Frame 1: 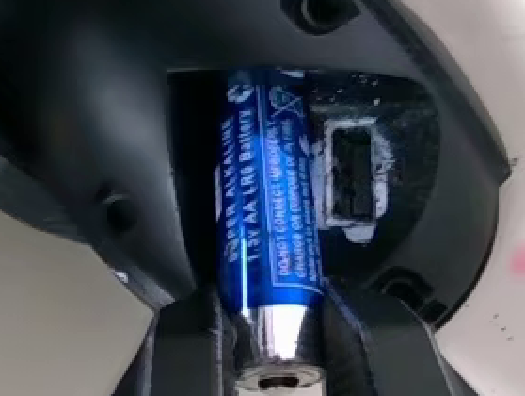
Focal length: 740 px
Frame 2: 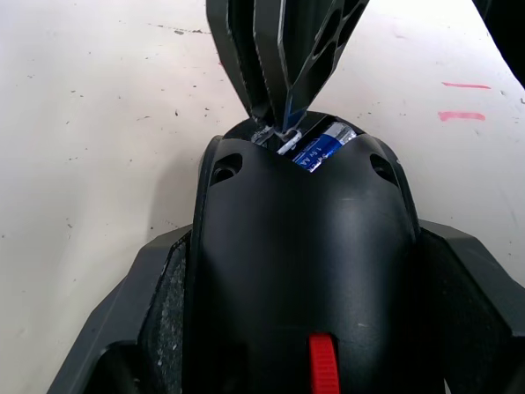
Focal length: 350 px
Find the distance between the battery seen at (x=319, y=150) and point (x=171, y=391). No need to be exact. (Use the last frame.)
From the battery seen at (x=319, y=150) to point (x=171, y=391) it is 3 inches.
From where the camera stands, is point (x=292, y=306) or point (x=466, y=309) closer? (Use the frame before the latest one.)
Of point (x=292, y=306) and point (x=466, y=309), the one in front from the camera's view is point (x=292, y=306).
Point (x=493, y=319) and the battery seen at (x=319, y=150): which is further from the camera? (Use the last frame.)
Comparing the battery seen at (x=319, y=150) and point (x=493, y=319), the more distant object is the battery seen at (x=319, y=150).
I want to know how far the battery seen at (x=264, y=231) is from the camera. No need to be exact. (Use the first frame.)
Looking through the camera, the battery seen at (x=264, y=231) is about 4 inches away.
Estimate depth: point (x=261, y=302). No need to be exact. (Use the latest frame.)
The distance between the lens and point (x=261, y=302) is 3 inches.
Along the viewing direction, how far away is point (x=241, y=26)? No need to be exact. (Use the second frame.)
Point (x=241, y=26) is at a depth of 3 inches.
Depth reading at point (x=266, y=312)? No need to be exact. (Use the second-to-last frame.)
By my estimate, point (x=266, y=312) is 4 inches from the camera.
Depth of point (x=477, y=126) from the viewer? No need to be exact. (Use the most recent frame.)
Measured from the camera, point (x=477, y=126) is 6 inches away.
